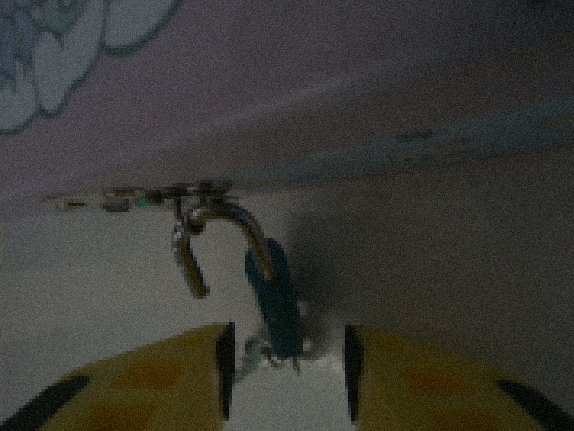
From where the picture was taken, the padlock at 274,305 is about 9.3 centimetres away.
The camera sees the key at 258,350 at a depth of 11.9 centimetres.
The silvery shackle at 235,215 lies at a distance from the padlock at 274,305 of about 2.8 centimetres.
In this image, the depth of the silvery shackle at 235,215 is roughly 8.0 centimetres.
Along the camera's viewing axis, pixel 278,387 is 11.9 centimetres out.
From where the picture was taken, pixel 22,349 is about 24.4 centimetres away.
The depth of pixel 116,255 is 17.2 centimetres.
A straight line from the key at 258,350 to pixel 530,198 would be 9.1 centimetres long.
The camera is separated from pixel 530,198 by 7.7 centimetres.
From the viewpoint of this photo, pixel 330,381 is 10.7 centimetres away.
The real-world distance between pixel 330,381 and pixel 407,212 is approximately 5.7 centimetres.
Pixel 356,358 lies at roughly 8.0 centimetres from the camera.
